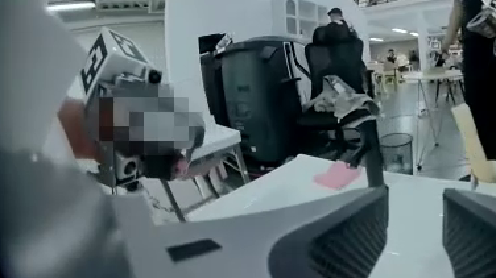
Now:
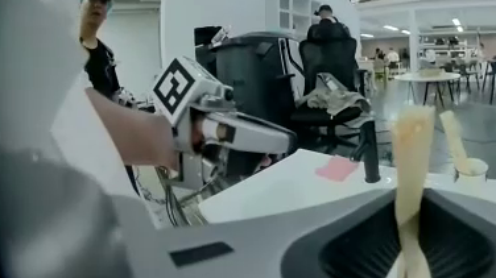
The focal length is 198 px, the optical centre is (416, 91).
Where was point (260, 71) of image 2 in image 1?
[264, 76]
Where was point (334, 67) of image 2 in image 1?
[341, 70]
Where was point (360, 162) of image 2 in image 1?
[362, 165]
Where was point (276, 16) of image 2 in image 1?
[283, 22]
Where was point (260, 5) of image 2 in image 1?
[266, 12]
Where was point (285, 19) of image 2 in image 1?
[292, 24]
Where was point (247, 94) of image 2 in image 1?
[252, 99]
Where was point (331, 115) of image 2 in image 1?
[338, 118]
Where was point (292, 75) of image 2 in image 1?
[298, 79]
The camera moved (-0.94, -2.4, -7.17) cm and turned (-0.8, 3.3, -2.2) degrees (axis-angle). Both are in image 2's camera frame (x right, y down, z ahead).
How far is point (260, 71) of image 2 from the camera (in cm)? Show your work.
Match in image 1: (264, 76)
Lens distortion: too large to triangulate
Depth ≈ 121.8 cm
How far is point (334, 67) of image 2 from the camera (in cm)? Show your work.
Match in image 1: (341, 70)
Lens distortion: small
Without the rotation = (341, 70) rotated by (0.8, -3.3, 2.2) degrees = (328, 64)
Parallax in x = 328 - 334 = -6 px, too small to triangulate
Depth ≈ 169.0 cm
